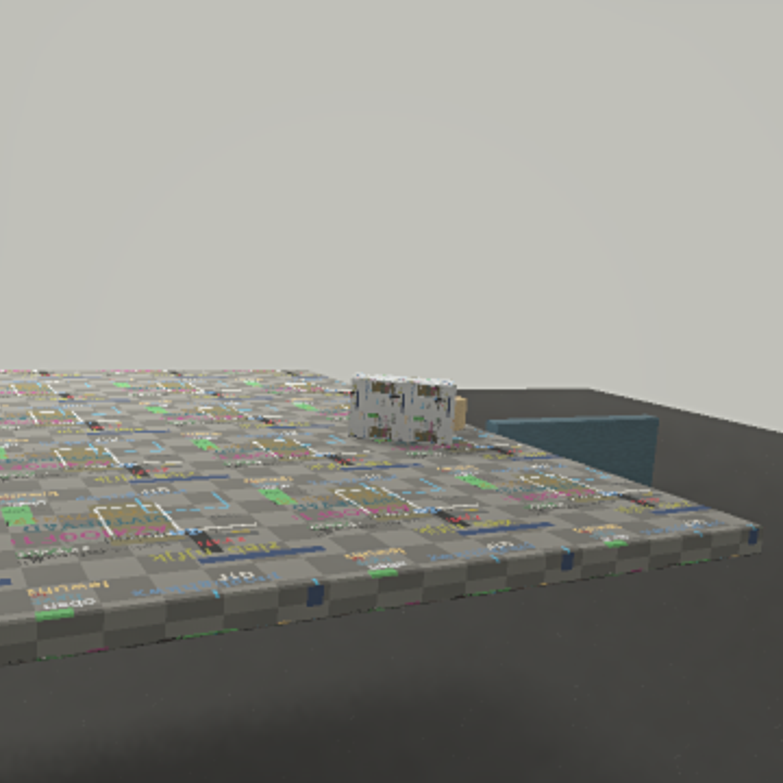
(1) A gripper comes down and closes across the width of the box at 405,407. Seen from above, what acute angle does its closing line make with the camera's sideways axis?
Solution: 88 deg
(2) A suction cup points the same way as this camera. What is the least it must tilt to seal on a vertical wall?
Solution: 8 deg
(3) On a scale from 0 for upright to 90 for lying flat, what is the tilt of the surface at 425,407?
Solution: 0 deg
